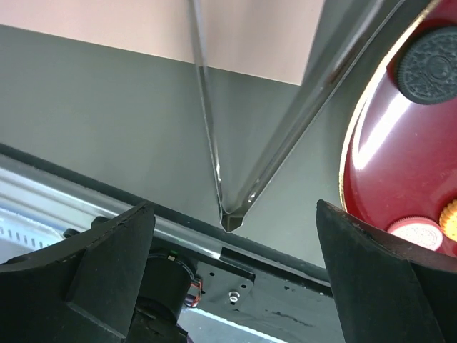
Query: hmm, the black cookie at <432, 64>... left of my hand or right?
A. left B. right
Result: B.
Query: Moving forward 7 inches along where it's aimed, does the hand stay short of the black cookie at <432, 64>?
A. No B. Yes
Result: A.
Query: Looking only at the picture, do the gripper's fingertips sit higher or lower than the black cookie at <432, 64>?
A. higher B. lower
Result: B.
